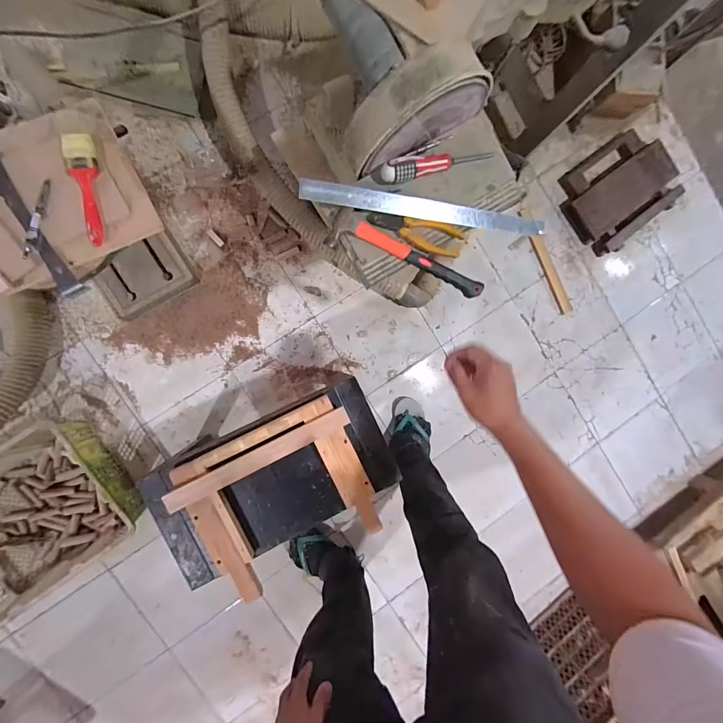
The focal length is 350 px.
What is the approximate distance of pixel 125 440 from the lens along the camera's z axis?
1.00 metres

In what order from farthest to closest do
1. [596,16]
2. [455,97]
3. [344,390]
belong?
[596,16] > [344,390] > [455,97]

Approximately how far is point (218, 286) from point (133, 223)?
1.342 feet

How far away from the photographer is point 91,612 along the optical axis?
1.00 metres

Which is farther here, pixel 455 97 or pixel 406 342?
pixel 406 342

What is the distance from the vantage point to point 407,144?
0.55 metres

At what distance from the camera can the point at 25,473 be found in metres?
0.95

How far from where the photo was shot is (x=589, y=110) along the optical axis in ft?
3.67

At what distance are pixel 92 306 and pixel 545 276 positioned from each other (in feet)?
4.63

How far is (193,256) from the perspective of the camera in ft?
3.34

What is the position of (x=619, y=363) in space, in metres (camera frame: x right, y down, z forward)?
(0.906, 0.007, 1.220)

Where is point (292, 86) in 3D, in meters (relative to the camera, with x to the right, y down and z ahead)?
(-0.215, -0.851, 1.072)

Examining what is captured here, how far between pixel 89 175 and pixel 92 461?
2.287 ft

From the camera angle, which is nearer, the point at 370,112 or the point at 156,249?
the point at 370,112

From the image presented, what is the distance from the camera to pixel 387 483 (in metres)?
0.74

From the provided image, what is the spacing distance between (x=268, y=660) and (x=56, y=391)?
102.1 cm

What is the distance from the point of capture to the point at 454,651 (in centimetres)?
50.3

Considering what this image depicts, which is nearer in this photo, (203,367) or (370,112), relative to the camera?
(370,112)

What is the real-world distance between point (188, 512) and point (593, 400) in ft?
4.19

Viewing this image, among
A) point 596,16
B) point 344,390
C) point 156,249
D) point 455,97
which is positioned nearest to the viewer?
point 455,97

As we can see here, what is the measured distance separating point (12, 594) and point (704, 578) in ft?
6.80

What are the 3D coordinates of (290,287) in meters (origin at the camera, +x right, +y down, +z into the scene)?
(-0.218, -0.230, 1.070)

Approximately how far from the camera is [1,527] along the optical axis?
3.159 feet
